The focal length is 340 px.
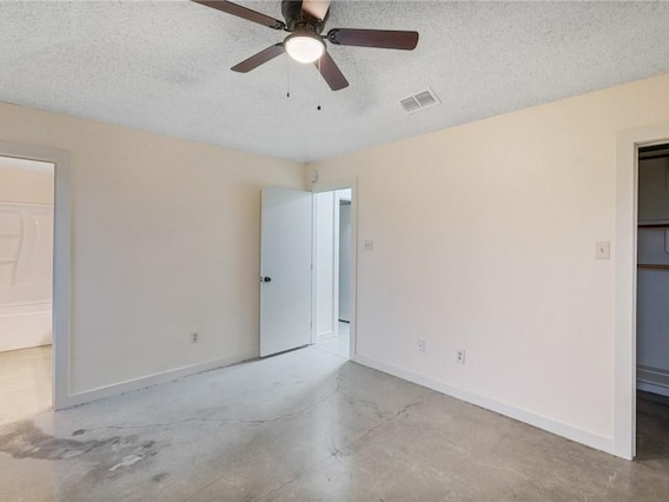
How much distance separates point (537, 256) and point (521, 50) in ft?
4.81

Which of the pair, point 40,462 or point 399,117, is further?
point 399,117

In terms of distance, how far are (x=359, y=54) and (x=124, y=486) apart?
2.78 m

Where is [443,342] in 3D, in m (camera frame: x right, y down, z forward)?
(1.02, 0.85, 3.21)

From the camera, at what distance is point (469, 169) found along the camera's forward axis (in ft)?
9.87

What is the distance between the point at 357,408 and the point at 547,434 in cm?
141

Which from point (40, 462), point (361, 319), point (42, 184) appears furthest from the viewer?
point (42, 184)

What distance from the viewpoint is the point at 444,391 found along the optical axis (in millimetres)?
3167

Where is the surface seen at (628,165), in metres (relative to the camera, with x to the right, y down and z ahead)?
(1.90, -0.55, 2.20)

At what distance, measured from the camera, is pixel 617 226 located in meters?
2.24

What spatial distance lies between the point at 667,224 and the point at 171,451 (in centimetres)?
453

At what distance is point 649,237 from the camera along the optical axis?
3.31m

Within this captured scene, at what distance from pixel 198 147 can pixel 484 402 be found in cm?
367

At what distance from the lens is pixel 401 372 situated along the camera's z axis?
354cm

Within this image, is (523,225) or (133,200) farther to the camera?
(133,200)

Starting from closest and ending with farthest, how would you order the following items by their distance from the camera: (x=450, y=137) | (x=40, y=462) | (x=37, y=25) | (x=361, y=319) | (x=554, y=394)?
(x=37, y=25)
(x=40, y=462)
(x=554, y=394)
(x=450, y=137)
(x=361, y=319)

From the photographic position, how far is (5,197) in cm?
451

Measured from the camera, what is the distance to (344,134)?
11.1 ft

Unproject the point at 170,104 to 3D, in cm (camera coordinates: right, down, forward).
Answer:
(-128, -114, 268)

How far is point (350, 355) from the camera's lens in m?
4.03

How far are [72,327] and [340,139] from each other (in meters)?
2.96

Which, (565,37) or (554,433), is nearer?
(565,37)

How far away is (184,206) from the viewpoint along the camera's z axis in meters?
3.55
